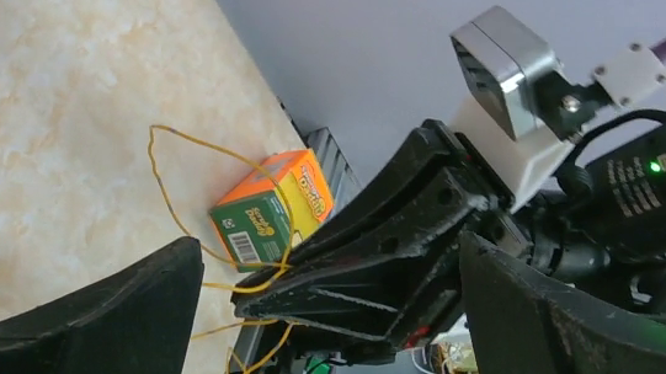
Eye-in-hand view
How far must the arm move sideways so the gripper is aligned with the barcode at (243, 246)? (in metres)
0.080 m to the left
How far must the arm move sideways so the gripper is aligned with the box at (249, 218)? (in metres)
0.072 m to the left
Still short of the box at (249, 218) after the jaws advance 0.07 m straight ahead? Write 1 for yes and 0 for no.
1
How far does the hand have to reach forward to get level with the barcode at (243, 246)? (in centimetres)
16.6 cm
